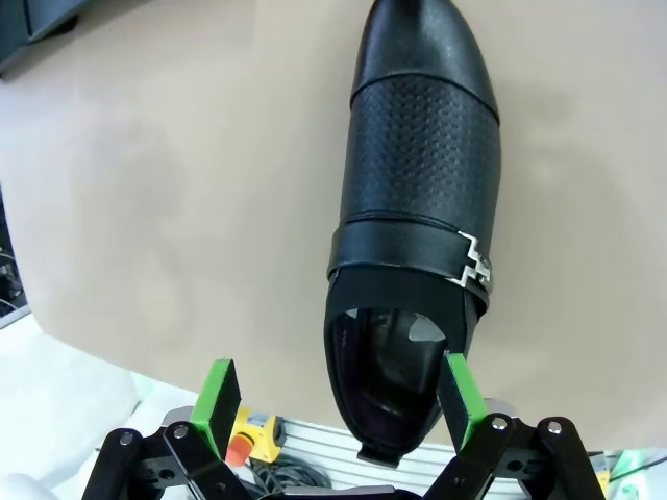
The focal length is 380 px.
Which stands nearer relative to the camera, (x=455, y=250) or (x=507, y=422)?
(x=507, y=422)

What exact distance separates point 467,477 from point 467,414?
2.9 cm

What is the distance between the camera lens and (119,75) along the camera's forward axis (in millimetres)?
276

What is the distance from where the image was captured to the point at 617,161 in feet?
0.602

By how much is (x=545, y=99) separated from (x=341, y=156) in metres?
0.137

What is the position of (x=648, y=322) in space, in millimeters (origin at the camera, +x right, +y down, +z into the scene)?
(230, 47, 203)

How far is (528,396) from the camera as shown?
25.2 cm

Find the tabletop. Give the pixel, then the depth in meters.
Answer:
[157,208], 0.306 meters

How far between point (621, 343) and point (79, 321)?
581 mm

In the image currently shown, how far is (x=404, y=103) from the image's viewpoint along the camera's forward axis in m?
0.172

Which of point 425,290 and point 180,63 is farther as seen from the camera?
point 180,63

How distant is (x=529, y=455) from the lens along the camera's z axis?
84mm

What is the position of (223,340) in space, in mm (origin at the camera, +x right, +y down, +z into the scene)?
(-100, 75, 328)

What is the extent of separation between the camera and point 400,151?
17.1 centimetres

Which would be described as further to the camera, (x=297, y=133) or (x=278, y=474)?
(x=278, y=474)

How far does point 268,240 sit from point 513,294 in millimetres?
180

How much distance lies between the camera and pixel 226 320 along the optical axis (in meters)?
0.320

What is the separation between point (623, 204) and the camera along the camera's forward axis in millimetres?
190
